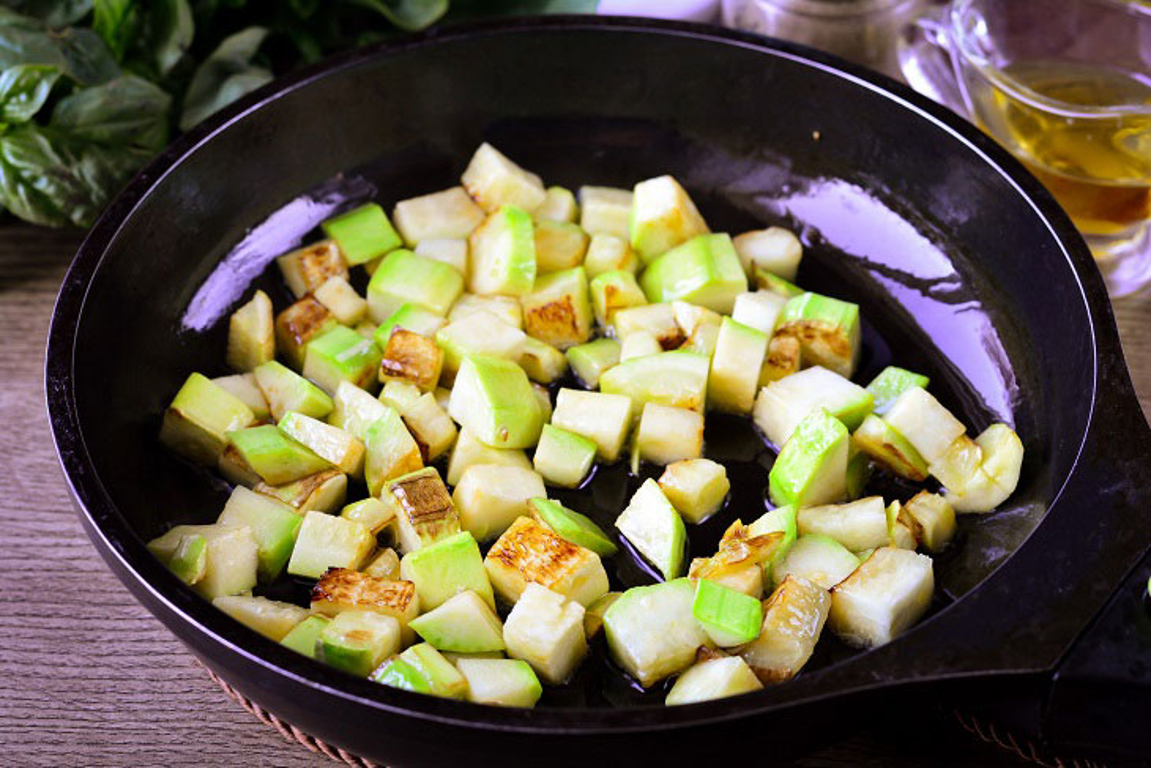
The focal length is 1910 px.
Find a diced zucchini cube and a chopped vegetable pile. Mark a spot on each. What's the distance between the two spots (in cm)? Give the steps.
Diced zucchini cube: pixel (543, 565), depth ≈ 47.5 cm
Chopped vegetable pile: pixel (510, 436), depth ≈ 51.5 cm
Gap across the image ≈ 3.2 cm
Depth gap = 51.5 - 47.5 = 4.0 cm
Straight-line distance = √(gap across the image² + depth gap²) = √(3.2² + 4.0²) = 5.1 cm
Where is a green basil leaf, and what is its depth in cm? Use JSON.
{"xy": [117, 114], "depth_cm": 58.7}
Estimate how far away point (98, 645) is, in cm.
50.6
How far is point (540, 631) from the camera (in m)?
0.458
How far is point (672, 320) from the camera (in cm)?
55.0
